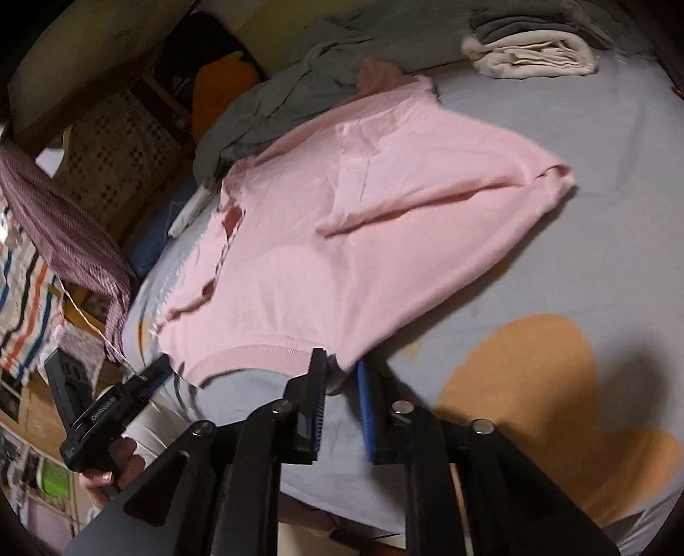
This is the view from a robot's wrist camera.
Operator: Given point (434, 167) and point (355, 511), return the one farther from the camera.
[A] point (434, 167)
[B] point (355, 511)
Robot: [A]
Operator: Given point (202, 445) and point (246, 248), return the one farther from the camera.
[A] point (202, 445)
[B] point (246, 248)
Robot: [B]
Operator: Given point (215, 343) and point (418, 315), return the one farther from the camera.
[A] point (215, 343)
[B] point (418, 315)
Robot: [A]
